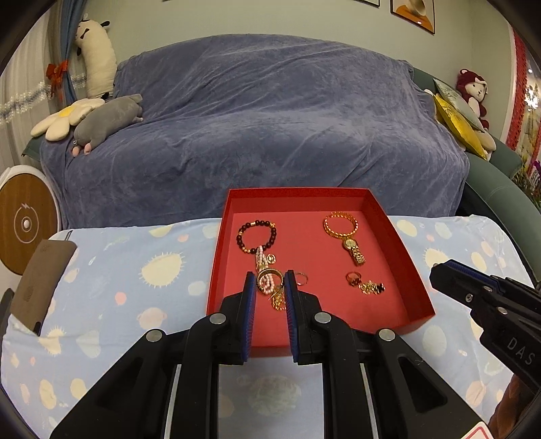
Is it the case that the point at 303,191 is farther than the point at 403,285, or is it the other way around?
the point at 303,191

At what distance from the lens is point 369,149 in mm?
698

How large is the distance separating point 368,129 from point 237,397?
0.962 m

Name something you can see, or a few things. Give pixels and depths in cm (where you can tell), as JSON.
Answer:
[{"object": "brown pouch", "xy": [41, 284]}, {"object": "small ring", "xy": [302, 279]}, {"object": "blue throw", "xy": [264, 128], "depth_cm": 68.8}, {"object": "dark bead bracelet", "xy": [256, 236]}, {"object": "gold watch", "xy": [352, 248], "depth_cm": 28.6}, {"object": "flower chain", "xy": [369, 287]}]

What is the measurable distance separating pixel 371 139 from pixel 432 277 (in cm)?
76.7

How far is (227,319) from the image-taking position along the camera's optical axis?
7.7cm

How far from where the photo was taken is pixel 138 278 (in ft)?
0.809

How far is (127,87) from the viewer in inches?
34.26

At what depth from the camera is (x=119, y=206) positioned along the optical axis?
712 millimetres

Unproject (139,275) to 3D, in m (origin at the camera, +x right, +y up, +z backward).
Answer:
(-0.189, -0.068, -0.251)

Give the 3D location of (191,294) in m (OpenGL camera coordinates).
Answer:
(-0.100, -0.084, -0.240)

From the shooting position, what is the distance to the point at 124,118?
2.506 ft

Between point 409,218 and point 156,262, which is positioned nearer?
point 156,262

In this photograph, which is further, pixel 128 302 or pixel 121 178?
pixel 121 178

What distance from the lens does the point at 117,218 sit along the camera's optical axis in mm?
739

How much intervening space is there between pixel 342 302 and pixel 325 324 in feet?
0.607

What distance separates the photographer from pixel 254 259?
0.285 m

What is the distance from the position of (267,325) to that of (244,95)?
0.997 meters
